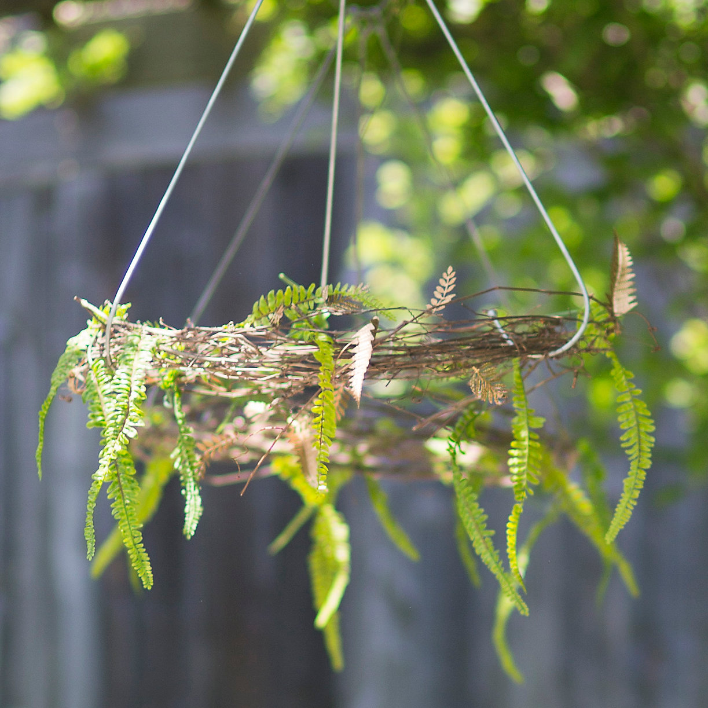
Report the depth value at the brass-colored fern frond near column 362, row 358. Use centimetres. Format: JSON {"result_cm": 67.5}
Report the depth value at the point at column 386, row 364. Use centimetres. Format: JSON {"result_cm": 73.2}
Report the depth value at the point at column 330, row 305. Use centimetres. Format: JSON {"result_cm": 73.5}
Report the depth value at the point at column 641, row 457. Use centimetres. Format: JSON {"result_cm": 73.3}
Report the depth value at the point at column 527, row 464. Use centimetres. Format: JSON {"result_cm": 72.7}
